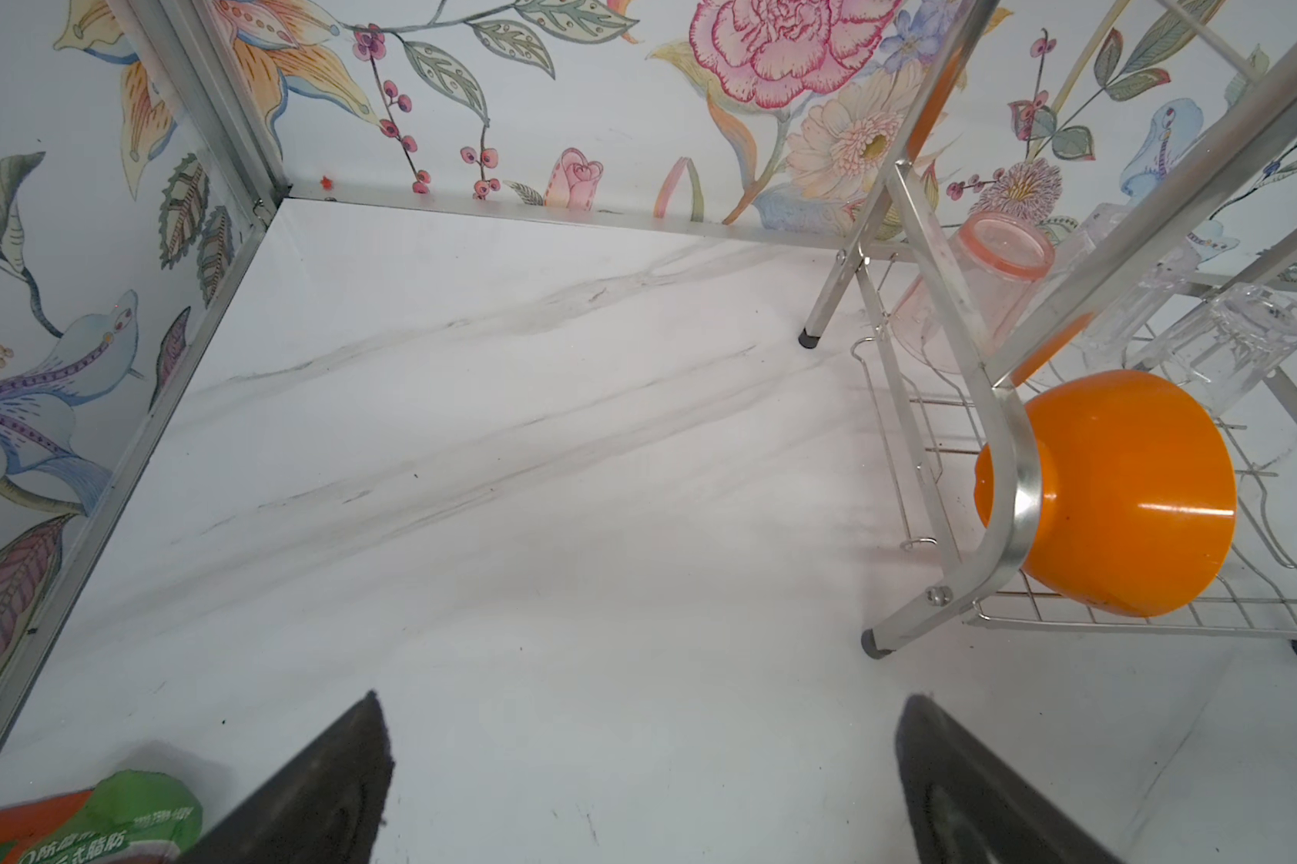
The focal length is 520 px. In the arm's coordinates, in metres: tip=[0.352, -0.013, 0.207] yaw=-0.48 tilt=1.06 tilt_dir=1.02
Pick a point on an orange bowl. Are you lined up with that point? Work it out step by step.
Orange bowl: pixel (1137, 527)
Going straight down, the gripper lands at: (589, 780)
Gap right in the image ≈ 0.222 m
Gap up in the image ≈ 0.080 m
Image right, in the arm's axes = (cos(yaw), sin(yaw)) = (cos(-0.48), sin(-0.48)) = (0.887, -0.462)
Image up, in the arm's axes = (-sin(yaw), cos(yaw)) = (0.462, 0.887)
Move = gap right × image right + gap up × image up = 0.222 × (0.887, -0.462) + 0.080 × (0.462, 0.887) = (0.234, -0.032) m
Target = tip + move = (0.352, -0.013) + (0.234, -0.032) = (0.586, -0.045) m
Length of the move = √(0.234² + (-0.032)²) = 0.236 m
Lined up (within 0.02 m)? 0.236 ≥ 0.02, so no
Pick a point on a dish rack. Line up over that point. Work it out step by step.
Dish rack: pixel (983, 585)
Going straight down, the gripper lands at: (589, 780)
Gap right in the image ≈ 0.159 m
Gap up in the image ≈ 0.061 m
Image right, in the arm's axes = (cos(yaw), sin(yaw)) = (cos(-0.48), sin(-0.48)) = (0.887, -0.462)
Image up, in the arm's axes = (-sin(yaw), cos(yaw)) = (0.462, 0.887)
Move = gap right × image right + gap up × image up = 0.159 × (0.887, -0.462) + 0.061 × (0.462, 0.887) = (0.169, -0.019) m
Target = tip + move = (0.352, -0.013) + (0.169, -0.019) = (0.521, -0.032) m
Length of the move = √(0.169² + (-0.019)²) = 0.170 m
Lined up to begin with (within 0.02 m)? 0.170 ≥ 0.02, so no
